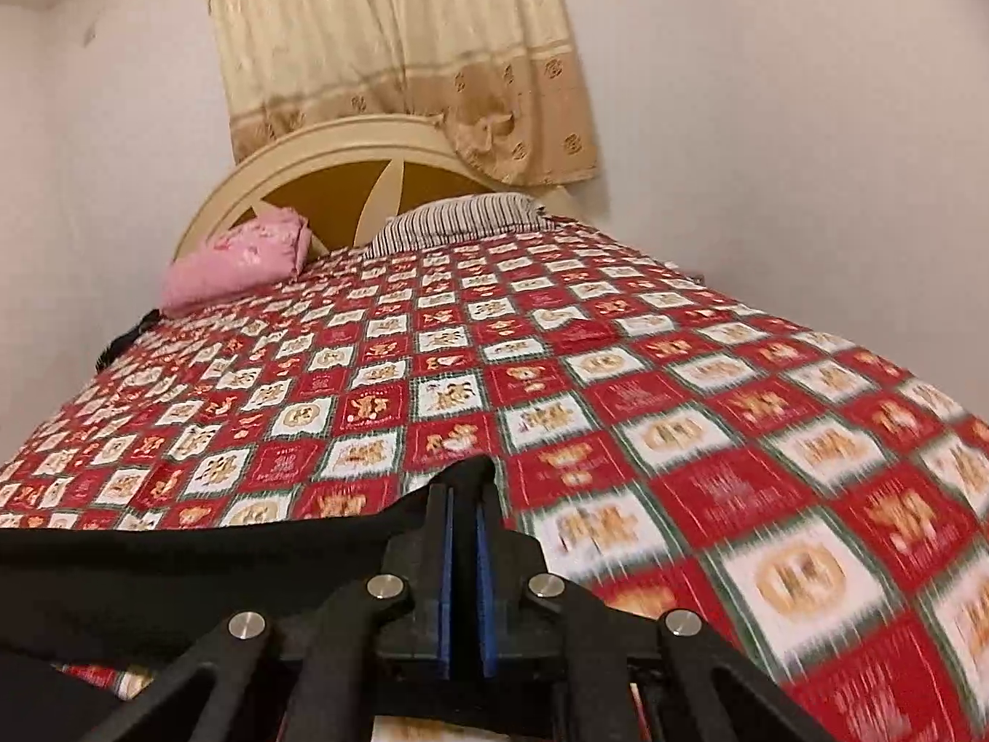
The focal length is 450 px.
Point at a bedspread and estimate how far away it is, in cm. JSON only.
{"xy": [689, 448], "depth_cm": 31.4}
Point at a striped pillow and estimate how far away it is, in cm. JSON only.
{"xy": [482, 214], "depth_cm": 140.6}
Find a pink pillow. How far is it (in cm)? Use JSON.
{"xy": [264, 250], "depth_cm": 141.5}
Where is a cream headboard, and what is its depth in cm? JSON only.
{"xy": [349, 175], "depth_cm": 162.5}
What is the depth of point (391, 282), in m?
1.084
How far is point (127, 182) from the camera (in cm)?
157.3
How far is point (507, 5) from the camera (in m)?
1.318
